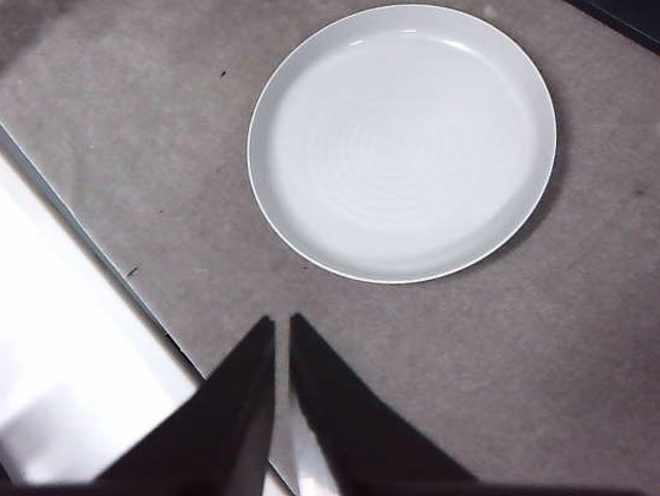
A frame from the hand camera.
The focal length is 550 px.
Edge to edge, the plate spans 18 cm.
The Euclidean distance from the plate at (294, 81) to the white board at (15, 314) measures 25 cm.
